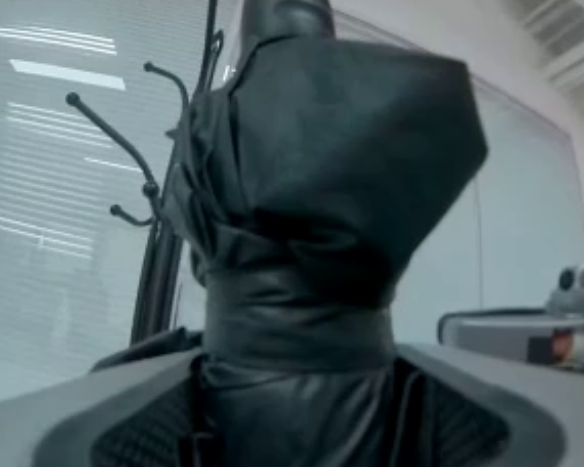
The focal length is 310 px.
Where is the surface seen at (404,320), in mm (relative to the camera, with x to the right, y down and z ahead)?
(492, 387, 1308)

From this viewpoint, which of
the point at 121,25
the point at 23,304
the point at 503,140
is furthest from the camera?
the point at 503,140

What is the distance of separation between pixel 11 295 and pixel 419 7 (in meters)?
2.654

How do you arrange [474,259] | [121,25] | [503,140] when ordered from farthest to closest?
[503,140] → [474,259] → [121,25]

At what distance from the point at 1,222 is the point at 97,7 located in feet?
3.329

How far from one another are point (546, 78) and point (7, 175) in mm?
3844

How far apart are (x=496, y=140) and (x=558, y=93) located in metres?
1.512

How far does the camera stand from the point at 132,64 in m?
1.059

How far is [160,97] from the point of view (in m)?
1.083

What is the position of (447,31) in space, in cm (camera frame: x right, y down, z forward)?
(108.7, -136.3, 173.6)

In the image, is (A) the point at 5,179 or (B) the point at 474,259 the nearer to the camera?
(A) the point at 5,179

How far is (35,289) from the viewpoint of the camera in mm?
851

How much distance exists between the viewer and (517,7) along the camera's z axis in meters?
2.292

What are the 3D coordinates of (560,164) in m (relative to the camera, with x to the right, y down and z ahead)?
(2.180, -0.505, 2.019)

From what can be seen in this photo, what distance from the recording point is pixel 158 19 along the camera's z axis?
1.123 metres

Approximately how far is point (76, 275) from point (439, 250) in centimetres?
151.7

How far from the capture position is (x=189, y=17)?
117.4 centimetres

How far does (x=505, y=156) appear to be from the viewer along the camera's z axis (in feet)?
5.695

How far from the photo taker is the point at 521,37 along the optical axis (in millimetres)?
2167

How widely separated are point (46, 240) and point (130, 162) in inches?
15.80

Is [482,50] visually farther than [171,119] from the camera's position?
Yes

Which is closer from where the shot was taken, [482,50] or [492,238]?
[492,238]

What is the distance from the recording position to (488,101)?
1773 millimetres
